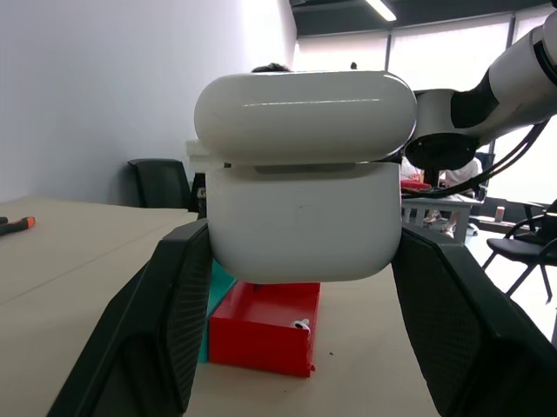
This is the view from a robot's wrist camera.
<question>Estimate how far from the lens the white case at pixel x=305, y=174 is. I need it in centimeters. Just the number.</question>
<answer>8.6</answer>
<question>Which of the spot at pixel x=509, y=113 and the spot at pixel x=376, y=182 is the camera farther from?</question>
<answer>spot at pixel x=509, y=113</answer>
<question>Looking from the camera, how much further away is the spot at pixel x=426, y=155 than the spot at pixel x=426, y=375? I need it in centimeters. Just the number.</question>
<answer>29.1</answer>
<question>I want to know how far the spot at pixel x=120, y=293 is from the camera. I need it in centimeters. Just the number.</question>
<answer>6.7</answer>
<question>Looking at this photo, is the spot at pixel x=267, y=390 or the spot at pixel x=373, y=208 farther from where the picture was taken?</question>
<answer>spot at pixel x=267, y=390</answer>
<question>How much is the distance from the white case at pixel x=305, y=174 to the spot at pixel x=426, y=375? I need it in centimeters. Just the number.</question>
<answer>5.5</answer>
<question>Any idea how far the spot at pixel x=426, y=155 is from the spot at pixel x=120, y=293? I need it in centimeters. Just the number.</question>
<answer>36.4</answer>
